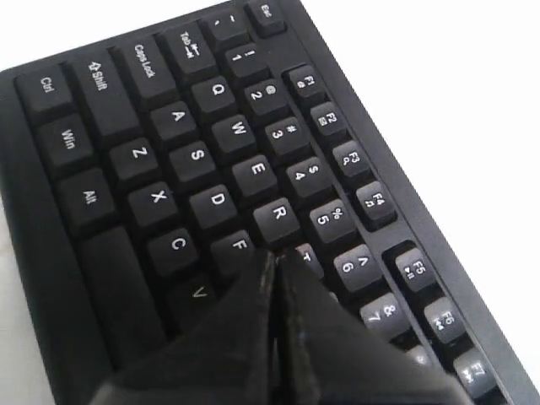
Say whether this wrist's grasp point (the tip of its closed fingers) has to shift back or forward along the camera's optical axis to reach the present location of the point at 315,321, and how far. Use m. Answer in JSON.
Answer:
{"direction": "back", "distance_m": 0.044}

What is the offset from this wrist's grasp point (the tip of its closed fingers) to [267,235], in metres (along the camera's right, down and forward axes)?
(-0.002, -0.015, 0.031)

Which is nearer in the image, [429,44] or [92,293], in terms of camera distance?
[92,293]

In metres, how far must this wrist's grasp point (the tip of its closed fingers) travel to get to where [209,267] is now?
0.04

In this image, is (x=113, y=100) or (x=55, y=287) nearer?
(x=55, y=287)

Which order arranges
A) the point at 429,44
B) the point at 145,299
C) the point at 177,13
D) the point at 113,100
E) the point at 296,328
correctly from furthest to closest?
the point at 429,44 > the point at 177,13 > the point at 113,100 > the point at 145,299 > the point at 296,328

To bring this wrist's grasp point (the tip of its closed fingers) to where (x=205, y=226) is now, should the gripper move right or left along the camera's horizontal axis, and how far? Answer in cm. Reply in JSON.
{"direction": "left", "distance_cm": 2.5}

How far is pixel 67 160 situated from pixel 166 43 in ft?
0.21

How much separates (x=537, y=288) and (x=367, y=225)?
90 mm

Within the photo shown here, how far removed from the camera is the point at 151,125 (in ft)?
0.53

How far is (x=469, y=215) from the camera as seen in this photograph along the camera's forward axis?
0.19 meters

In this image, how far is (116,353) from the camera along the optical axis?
13.5 cm

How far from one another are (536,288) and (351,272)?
0.10 metres

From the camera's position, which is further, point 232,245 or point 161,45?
point 161,45

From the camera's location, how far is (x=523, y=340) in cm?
17.6

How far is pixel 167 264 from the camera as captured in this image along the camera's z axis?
0.14 m

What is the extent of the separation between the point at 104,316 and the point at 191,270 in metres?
0.03

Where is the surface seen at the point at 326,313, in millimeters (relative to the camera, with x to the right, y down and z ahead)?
(11, 25, 80)

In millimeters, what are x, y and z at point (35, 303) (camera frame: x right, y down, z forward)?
(-79, 40, 142)

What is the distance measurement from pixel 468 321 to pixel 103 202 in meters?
0.14

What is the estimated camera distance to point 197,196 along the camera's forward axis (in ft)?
0.51

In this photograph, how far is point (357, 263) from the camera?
15.2cm

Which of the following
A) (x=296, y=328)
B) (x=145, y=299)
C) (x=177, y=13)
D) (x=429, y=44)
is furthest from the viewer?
(x=429, y=44)

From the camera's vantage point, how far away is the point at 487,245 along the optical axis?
0.619 feet

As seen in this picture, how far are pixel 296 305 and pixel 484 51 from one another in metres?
0.20

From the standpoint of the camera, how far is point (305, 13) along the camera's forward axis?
0.19m

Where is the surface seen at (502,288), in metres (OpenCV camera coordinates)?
(0.101, 0.045, 0.183)
